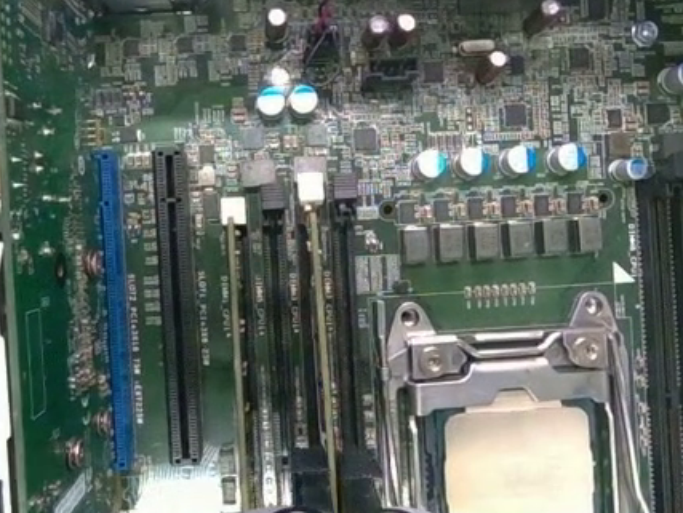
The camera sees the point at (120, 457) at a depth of 175 mm.
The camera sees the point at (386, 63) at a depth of 180 mm.
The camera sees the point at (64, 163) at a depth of 141 mm.
